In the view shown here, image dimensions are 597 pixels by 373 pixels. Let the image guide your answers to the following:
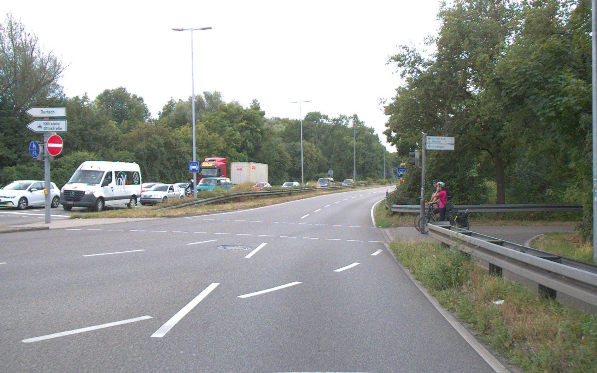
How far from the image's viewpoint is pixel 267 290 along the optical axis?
7.69 meters

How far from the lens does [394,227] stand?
21.0m

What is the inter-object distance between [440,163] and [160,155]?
41.8 m

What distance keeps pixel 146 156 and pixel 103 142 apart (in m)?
4.78

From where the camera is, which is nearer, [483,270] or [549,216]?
[483,270]

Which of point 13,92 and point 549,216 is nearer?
point 549,216

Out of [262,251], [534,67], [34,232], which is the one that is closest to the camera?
[262,251]

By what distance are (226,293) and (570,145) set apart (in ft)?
34.9

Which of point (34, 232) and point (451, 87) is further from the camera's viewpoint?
point (451, 87)

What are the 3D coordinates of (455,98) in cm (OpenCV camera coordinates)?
(670, -358, 2160)

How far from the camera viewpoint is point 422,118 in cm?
2293

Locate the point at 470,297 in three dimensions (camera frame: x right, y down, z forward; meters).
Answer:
(2.18, 1.34, 6.48)

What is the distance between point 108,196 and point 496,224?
19718mm

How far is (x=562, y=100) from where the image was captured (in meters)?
12.6

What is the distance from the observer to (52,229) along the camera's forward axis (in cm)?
1673

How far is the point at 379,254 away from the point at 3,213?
19.4 meters

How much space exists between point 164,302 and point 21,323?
1692 mm

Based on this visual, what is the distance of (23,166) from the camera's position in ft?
153

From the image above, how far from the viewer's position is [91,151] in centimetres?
5276

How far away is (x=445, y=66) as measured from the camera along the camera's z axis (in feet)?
70.6

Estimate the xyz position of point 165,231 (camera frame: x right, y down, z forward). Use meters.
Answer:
(-4.24, 1.38, 16.27)

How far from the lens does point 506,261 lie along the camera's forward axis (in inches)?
282

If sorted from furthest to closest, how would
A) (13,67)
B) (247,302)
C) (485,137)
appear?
(13,67) → (485,137) → (247,302)
